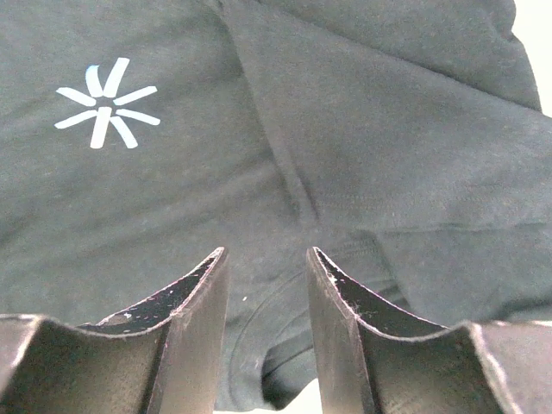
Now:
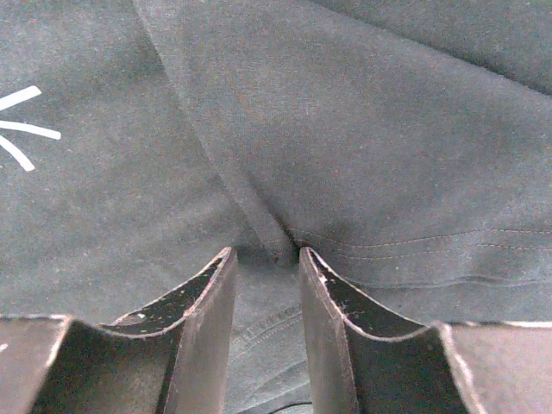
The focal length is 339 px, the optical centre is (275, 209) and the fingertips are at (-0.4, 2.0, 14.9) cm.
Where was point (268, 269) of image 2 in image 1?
[298, 224]
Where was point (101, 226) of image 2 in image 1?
[178, 188]
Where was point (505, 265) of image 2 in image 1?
[469, 213]
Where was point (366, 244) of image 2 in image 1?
[370, 196]
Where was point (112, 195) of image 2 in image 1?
[188, 166]
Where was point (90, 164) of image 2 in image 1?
[175, 143]
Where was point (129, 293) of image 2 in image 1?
[192, 245]
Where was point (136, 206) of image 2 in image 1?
[205, 174]
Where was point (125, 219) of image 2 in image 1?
[197, 183]
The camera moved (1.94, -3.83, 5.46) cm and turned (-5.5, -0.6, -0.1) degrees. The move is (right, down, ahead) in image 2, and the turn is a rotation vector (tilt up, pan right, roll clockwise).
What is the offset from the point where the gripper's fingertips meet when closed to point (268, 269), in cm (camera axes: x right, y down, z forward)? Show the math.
In image 1: (298, 224)
Lens distortion: small
Without the rotation = (298, 224) rotated by (5.5, 0.6, 0.1) degrees = (302, 191)
Shift in y = 191 - 269 = -78 px
Pixels from centre = 191 - 209 = -18 px
Depth = (focal length * move down - pixels from centre * move ahead) / shift = (339 * (-3.83) - (-18) * 5.46) / (-78) = (-1298.37 - (-98.28)) / (-78) = -1200.09 / (-78) = 15.4 cm
Right of the camera = (x - centre x) * depth / focal length = (268 - 275) * 15.4 / 339 = -0.3 cm
Down from the camera = (y - centre y) * depth / focal length = (269 - 209) * 15.4 / 339 = 2.7 cm
From the fingertips = (right, down, depth) - fingertips = (-0.3, 2.7, 15.4) - (-0.4, 2.0, 14.9) = (0.1, 0.7, 0.5) cm
Would the fingertips close on that exact spot? yes
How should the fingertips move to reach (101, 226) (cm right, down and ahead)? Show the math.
In image 1: (178, 188)
Lens distortion: small
Without the rotation = (178, 188) rotated by (5.5, 0.6, 0.1) degrees = (181, 155)
Shift in x = 181 - 101 = 80 px
Pixels from centre = 181 - 275 = -94 px
Depth = (focal length * move right - pixels from centre * move ahead) / shift = (339 * 1.94 - (-94) * 5.46) / 80 = (657.66 - (-513.24)) / 80 = 1170.9 / 80 = 14.6 cm
Right of the camera = (x - centre x) * depth / focal length = (101 - 275) * 14.6 / 339 = -7.5 cm
Down from the camera = (y - centre y) * depth / focal length = (226 - 209) * 14.6 / 339 = 0.7 cm
From the fingertips = (right, down, depth) - fingertips = (-7.5, 0.7, 14.6) - (-0.4, 2.0, 14.9) = (-7.1, -1.3, -0.3) cm
Would the fingertips close on that exact spot? no
